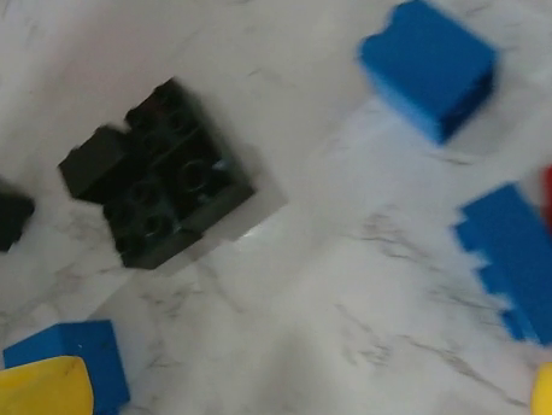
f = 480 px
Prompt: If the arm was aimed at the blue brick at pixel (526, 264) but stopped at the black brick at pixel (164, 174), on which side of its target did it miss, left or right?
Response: left

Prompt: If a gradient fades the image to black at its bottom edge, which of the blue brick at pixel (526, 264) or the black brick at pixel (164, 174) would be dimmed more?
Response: the blue brick

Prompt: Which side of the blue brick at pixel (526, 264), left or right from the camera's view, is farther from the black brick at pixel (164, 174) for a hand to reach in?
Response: right

